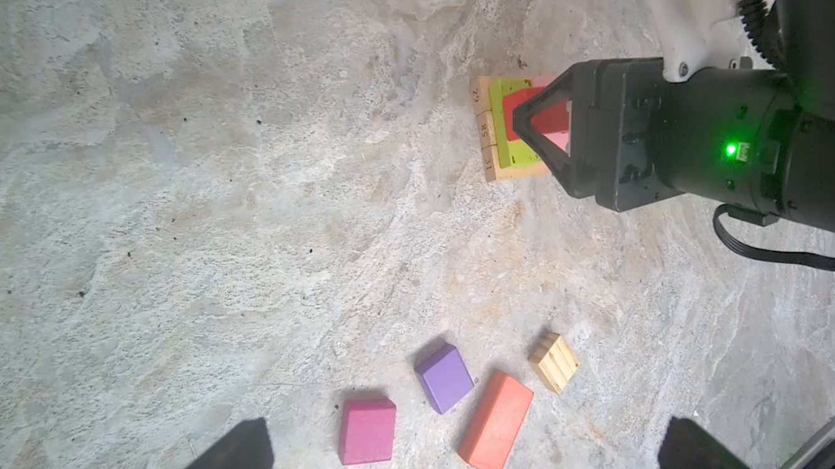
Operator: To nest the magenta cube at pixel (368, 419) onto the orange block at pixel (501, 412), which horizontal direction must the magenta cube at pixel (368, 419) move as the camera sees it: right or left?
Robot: Right
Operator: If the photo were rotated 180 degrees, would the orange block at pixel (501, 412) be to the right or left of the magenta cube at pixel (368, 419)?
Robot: Left
